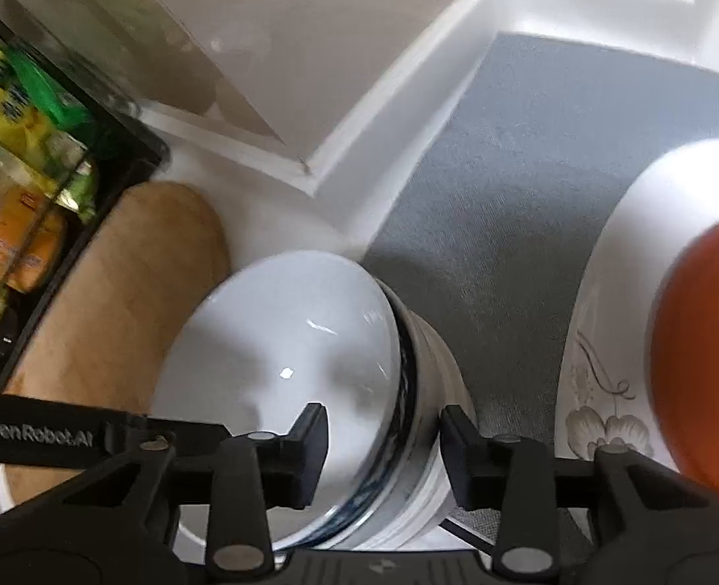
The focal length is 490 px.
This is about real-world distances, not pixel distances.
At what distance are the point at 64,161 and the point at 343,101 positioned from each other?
325 mm

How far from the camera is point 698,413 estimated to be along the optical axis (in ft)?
0.520

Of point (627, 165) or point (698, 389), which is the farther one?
point (627, 165)

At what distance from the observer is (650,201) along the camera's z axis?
0.197 metres

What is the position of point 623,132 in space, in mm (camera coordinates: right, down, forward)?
(148, -91, 239)

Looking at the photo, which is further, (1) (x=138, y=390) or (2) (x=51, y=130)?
(2) (x=51, y=130)

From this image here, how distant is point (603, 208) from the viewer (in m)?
0.227

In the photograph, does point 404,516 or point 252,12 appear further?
point 252,12

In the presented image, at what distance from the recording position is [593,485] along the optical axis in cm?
8.0

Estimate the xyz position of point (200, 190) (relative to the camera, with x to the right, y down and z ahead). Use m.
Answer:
(-0.141, -0.090, 0.413)

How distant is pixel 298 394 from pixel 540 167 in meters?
0.178

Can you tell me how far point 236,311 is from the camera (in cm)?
19.3

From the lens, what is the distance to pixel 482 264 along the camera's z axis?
24.9cm

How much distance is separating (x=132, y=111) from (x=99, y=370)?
26.4 cm

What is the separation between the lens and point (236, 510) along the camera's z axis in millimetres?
68

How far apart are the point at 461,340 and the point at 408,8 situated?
0.208m

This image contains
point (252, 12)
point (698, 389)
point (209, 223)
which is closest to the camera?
point (698, 389)

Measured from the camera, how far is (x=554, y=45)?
28.8cm

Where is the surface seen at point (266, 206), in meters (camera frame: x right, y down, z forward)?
(-0.068, -0.063, 0.354)

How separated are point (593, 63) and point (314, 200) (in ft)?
0.662

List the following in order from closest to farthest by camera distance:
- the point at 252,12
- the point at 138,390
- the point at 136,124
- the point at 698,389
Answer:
the point at 698,389 → the point at 252,12 → the point at 138,390 → the point at 136,124

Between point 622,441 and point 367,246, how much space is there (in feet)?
0.603

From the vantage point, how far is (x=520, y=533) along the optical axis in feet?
0.202
